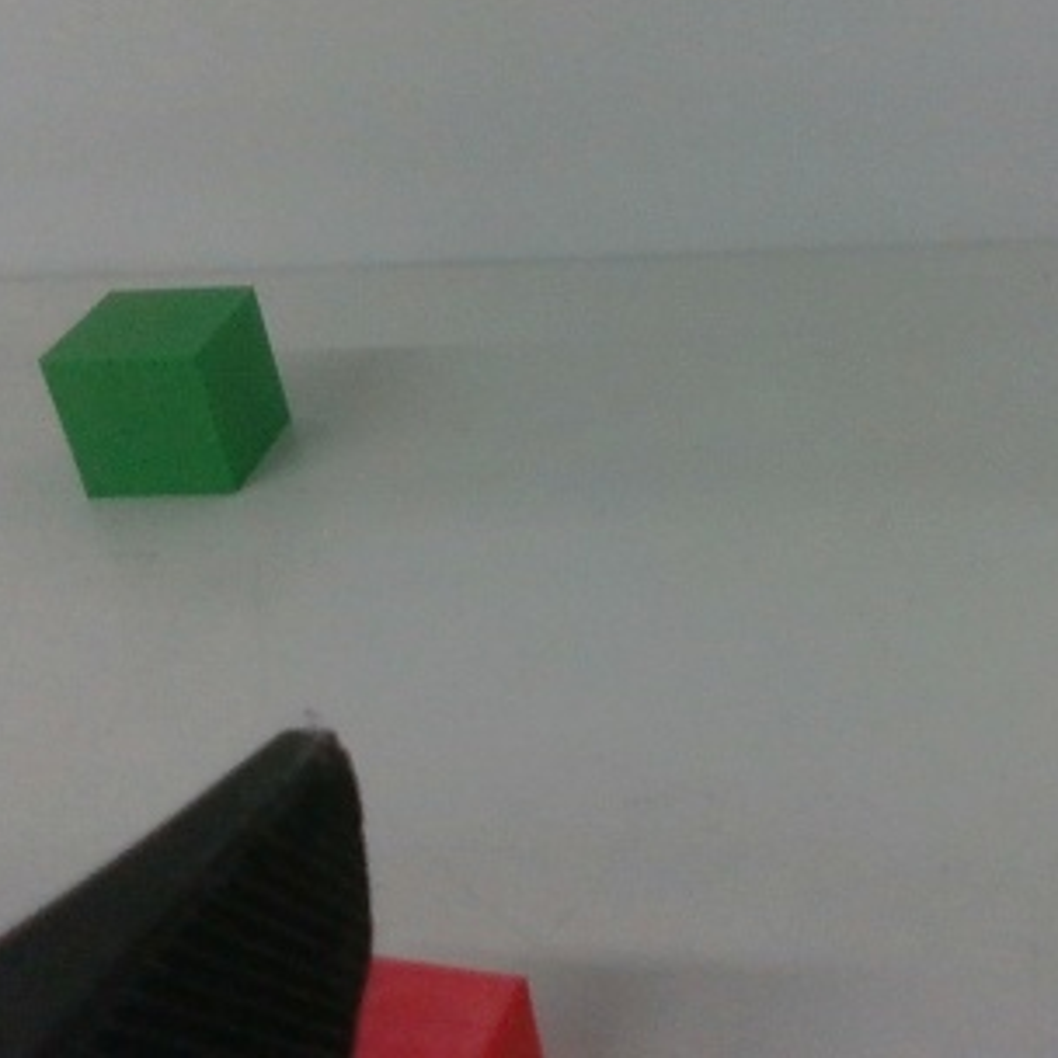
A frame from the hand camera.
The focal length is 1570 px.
<question>width of the green cube at [158, 374]?</question>
<answer>7.2 cm</answer>
<question>What's the range from the camera to the red cube at [447, 1011]?</question>
<answer>24.6 cm</answer>
